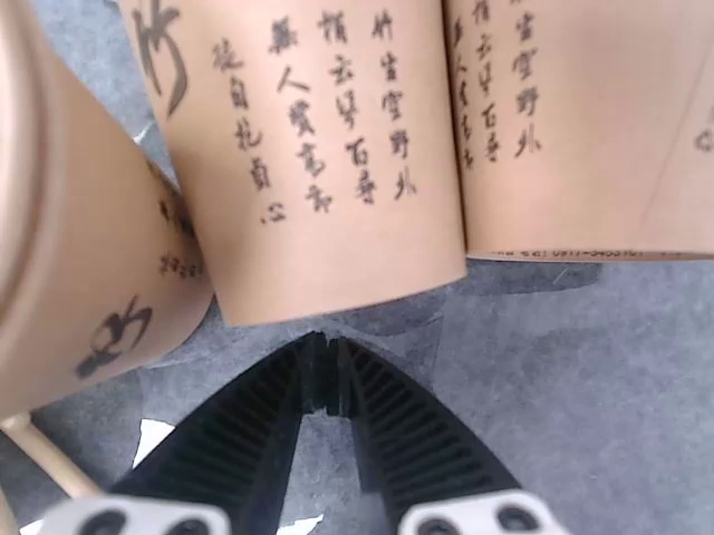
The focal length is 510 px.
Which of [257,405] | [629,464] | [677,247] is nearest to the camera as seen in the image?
[677,247]

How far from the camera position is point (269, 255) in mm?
85

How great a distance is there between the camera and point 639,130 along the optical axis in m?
0.077

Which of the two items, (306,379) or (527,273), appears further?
(527,273)

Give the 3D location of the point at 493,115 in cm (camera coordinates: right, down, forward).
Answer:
(2.5, -2.6, 8.9)

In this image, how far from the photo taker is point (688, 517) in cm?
13.0

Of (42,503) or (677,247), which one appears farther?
(42,503)

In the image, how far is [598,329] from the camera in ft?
0.444

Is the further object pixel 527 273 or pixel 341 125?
pixel 527 273

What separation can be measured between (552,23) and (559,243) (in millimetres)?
35

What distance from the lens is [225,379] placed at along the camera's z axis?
13.9cm

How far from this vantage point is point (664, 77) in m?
0.075

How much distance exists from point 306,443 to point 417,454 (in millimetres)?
53

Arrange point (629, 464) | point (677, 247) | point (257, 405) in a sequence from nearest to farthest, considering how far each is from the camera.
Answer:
point (677, 247)
point (257, 405)
point (629, 464)

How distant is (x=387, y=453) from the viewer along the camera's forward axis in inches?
3.56

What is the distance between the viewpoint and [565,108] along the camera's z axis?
8.1 cm

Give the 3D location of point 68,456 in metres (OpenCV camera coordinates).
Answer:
(-0.077, 0.053, 0.138)

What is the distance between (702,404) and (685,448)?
0.012 m

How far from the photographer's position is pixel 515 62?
0.278 ft

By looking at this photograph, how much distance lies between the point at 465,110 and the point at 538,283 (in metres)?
0.061

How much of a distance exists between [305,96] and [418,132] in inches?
0.77

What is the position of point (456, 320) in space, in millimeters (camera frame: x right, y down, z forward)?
(29, 16, 137)

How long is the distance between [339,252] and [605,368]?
3.58 inches
